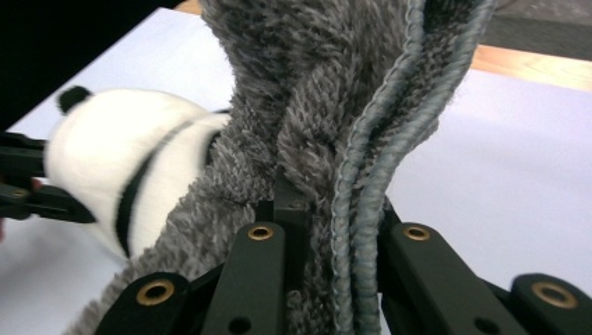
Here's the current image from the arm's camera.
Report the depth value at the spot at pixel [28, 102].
About 49.2 cm from the camera.
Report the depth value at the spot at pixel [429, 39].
About 7.2 cm from the camera.
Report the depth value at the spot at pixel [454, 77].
About 7.0 cm from the camera.
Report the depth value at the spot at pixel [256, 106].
About 10.0 cm from the camera.
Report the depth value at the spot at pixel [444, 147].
About 26.1 cm from the camera.
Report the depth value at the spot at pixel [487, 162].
About 24.4 cm from the camera.
